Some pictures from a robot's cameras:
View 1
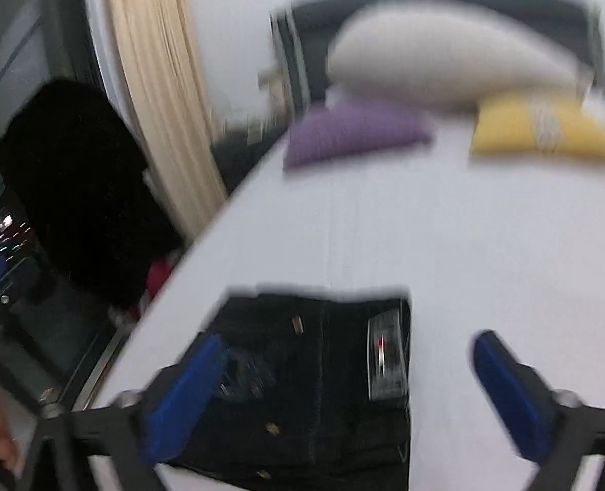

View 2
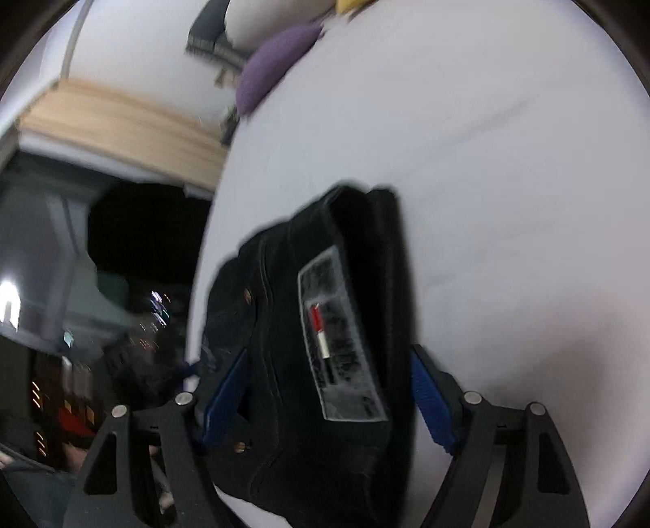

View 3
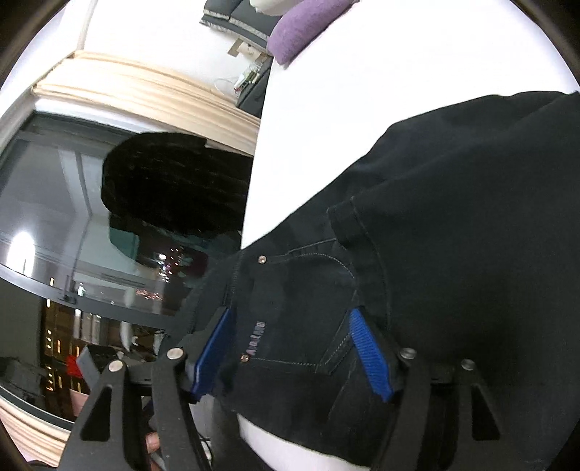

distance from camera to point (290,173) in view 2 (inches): 13
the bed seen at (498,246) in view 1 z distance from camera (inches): 16
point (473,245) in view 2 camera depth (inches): 5
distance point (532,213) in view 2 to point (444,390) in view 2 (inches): 4
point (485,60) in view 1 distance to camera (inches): 31
